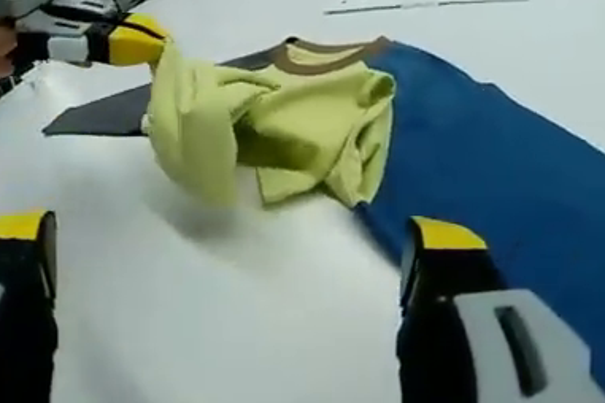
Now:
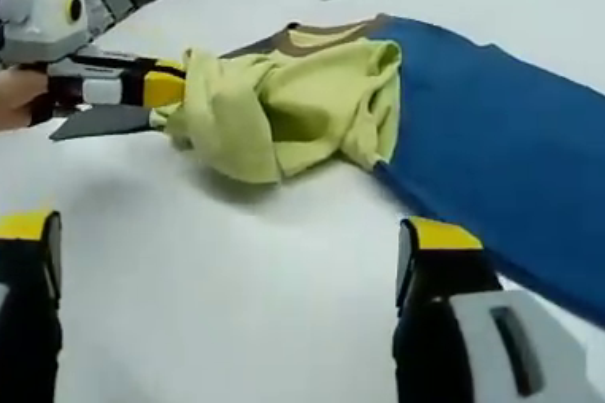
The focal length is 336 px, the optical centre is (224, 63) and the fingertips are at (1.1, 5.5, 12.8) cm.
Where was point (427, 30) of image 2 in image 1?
[427, 61]
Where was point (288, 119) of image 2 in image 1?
[275, 146]
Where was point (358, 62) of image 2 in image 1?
[350, 92]
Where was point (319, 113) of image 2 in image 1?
[307, 143]
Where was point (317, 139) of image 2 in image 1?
[302, 169]
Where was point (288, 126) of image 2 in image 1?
[274, 152]
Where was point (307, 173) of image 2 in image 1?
[289, 202]
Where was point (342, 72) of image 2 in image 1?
[333, 101]
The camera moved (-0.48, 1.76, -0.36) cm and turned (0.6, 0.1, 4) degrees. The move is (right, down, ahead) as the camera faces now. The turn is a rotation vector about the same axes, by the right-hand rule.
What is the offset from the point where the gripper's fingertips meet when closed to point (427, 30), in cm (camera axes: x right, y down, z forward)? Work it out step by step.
Match in image 1: (427, 61)
Lens distortion: too large to triangulate
Depth by eye ≈ 25.2 cm
Right of the camera ≈ 17.7 cm
Down from the camera ≈ -2.8 cm
From the fingertips = (right, down, depth) - fingertips = (17.7, -2.8, 25.2) - (1.1, 5.5, 12.8) = (16.6, -8.3, 12.4) cm
Between the fingers? no
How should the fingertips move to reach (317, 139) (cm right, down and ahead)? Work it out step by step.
Match in image 1: (302, 169)
Lens distortion: too large to triangulate
Depth by eye ≈ 20.3 cm
Right of the camera ≈ 5.9 cm
Down from the camera ≈ 4.8 cm
From the fingertips = (right, down, depth) - fingertips = (5.9, 4.8, 20.3) - (1.1, 5.5, 12.8) = (4.8, -0.7, 7.5) cm
Between the fingers? no
